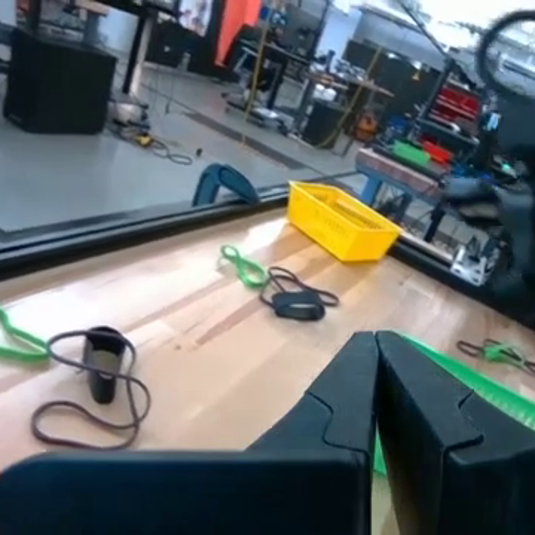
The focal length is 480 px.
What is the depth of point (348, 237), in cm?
64.2
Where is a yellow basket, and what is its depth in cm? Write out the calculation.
Location: (349, 229)
Edge pixels: (289, 192), (385, 253)
Span in the image = √((385 − 289)² + (253 − 192)²) = 114 px
Physical span ≈ 16.4 cm
Depth = focal length × physical span ÷ span in the image = 480 × 16.4 ÷ 114 = 69.1 cm
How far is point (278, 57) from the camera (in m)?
5.248
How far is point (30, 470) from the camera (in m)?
0.035
